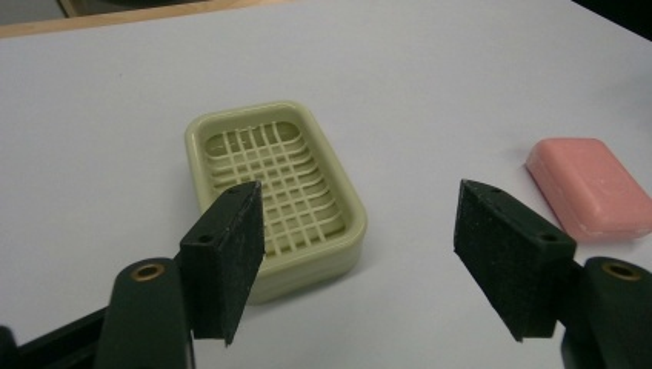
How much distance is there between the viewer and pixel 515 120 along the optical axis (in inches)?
11.76

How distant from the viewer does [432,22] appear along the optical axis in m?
0.400

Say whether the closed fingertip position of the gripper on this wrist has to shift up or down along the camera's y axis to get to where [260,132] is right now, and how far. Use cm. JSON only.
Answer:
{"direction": "up", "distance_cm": 4.5}

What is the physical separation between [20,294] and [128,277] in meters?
0.166

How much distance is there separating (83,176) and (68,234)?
45 millimetres

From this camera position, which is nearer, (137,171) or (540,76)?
(137,171)

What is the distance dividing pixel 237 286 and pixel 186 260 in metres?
0.015

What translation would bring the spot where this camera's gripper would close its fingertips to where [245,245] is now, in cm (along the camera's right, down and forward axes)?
(-3.0, 0.8, -3.0)

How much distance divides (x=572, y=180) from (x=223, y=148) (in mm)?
238

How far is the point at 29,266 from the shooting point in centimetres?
18.3

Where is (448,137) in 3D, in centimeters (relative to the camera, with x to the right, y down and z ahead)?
(10.1, -3.9, 27.7)

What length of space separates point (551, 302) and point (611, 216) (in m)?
0.189

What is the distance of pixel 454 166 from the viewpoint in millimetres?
257

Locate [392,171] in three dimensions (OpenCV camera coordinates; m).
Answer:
(0.050, -0.010, 0.249)

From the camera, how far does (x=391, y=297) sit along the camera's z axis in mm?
190

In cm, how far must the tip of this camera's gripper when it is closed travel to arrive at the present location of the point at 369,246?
10.2

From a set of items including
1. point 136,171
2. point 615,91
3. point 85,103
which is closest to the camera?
point 136,171

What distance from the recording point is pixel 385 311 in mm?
185

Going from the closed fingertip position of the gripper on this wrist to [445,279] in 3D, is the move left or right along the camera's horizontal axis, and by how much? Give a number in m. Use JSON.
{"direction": "right", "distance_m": 0.062}

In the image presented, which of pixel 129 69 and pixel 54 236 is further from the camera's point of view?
pixel 129 69

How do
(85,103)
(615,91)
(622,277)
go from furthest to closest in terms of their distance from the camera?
1. (615,91)
2. (85,103)
3. (622,277)

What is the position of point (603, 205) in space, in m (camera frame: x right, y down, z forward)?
(0.176, 0.013, 0.210)

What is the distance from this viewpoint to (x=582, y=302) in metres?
0.063

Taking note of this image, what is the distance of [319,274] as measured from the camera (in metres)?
0.181

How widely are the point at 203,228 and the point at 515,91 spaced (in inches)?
13.61

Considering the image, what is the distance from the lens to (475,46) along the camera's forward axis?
0.373 m

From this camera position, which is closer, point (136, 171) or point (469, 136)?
point (136, 171)
